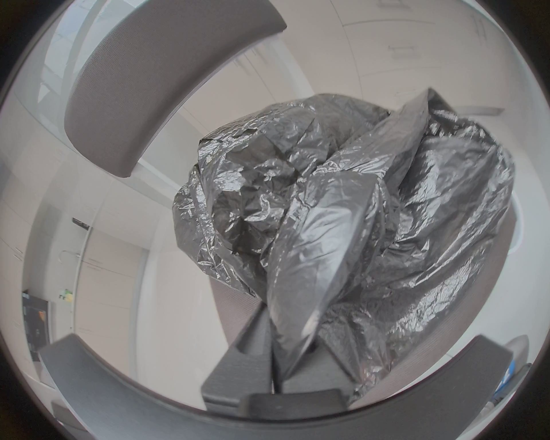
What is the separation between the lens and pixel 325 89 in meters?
0.482
